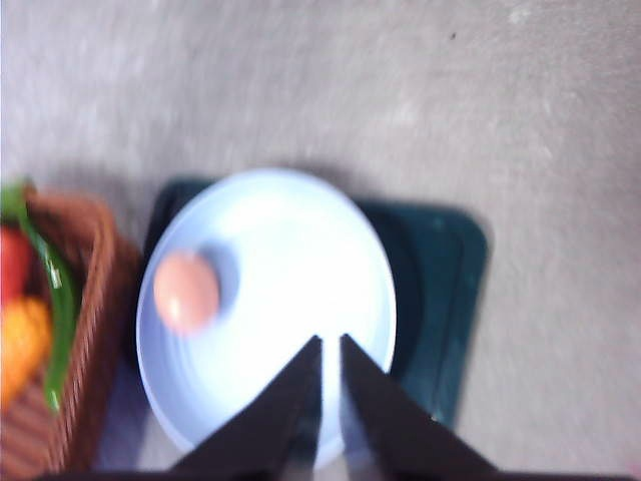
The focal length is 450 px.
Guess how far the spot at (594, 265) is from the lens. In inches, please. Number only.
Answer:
9.7
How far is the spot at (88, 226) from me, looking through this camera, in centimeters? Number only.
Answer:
36.5
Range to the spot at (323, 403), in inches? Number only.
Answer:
4.1
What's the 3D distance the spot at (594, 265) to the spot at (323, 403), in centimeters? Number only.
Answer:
20.4
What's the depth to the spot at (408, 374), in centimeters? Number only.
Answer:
27.5
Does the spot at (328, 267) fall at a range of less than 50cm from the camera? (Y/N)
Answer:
Y.
